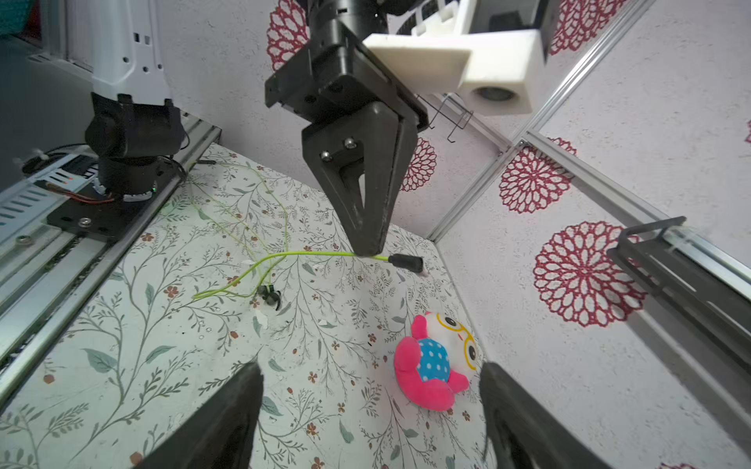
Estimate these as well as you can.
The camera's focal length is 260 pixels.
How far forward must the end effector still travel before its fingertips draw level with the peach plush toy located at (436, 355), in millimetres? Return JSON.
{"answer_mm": 246}
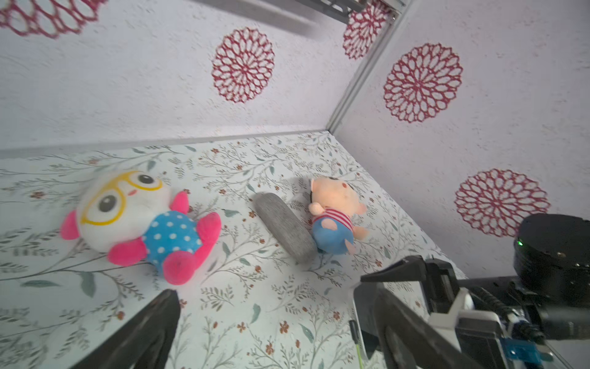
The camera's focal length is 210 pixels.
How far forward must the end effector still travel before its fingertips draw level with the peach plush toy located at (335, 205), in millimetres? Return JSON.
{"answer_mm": 320}
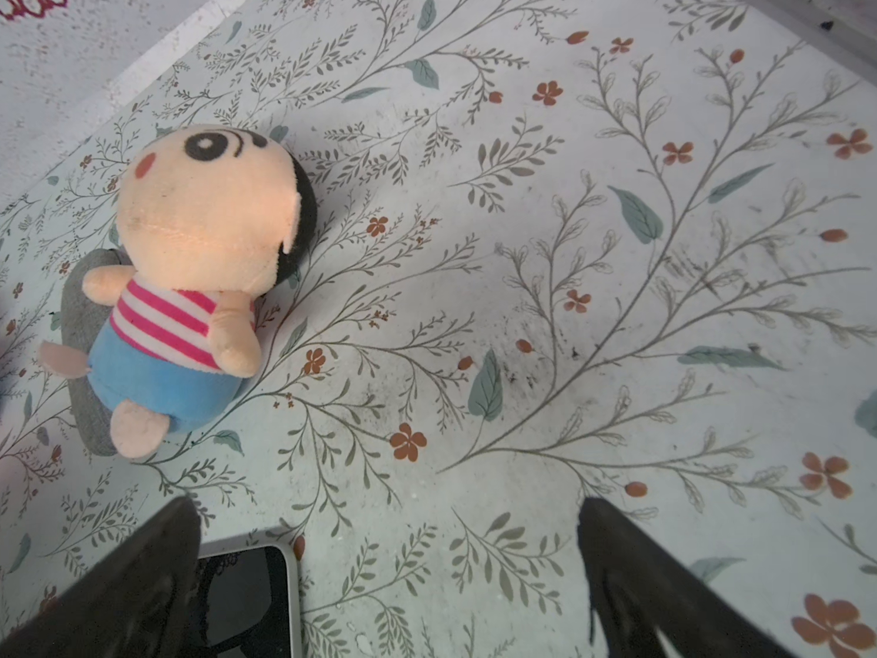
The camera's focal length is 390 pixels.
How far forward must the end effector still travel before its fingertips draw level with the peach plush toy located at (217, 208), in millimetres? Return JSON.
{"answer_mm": 141}
